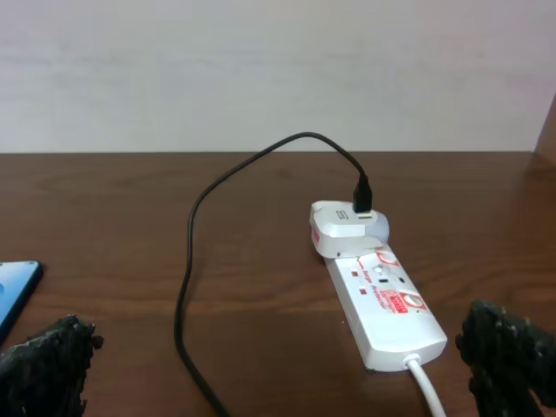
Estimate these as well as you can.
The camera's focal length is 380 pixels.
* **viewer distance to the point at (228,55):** 54.1cm.
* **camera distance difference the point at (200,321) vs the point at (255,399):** 5.4cm.
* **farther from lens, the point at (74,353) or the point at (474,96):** The point at (474,96).
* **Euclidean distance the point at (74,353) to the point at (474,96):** 69.0cm.
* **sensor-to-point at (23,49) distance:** 49.5cm.
